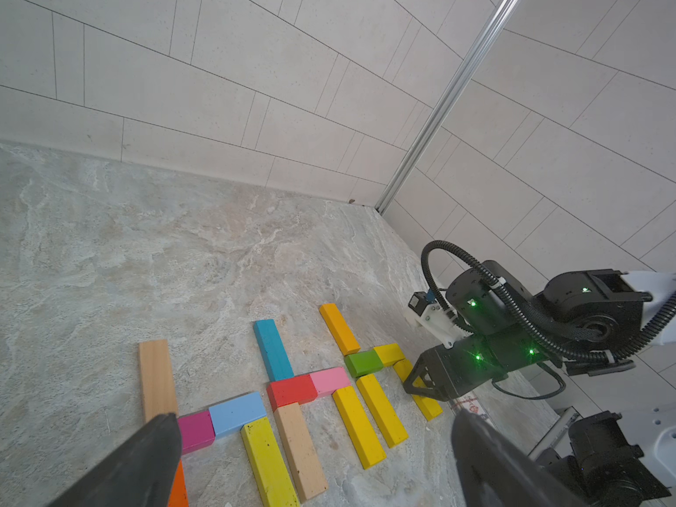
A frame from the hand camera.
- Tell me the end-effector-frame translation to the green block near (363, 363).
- Right: 71mm, down: 257mm and forward: 276mm
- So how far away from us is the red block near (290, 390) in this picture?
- 369mm
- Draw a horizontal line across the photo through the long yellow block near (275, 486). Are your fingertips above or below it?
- Above
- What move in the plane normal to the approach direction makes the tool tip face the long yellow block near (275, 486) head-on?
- Left: 41mm and down: 230mm
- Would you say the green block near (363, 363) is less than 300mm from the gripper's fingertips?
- Nope
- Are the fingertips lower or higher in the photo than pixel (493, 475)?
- Higher
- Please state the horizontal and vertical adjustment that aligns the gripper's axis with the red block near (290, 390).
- Left: 34mm and down: 219mm
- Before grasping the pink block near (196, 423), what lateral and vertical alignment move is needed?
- Left: 123mm and down: 187mm
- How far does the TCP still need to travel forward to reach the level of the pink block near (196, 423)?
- 132mm
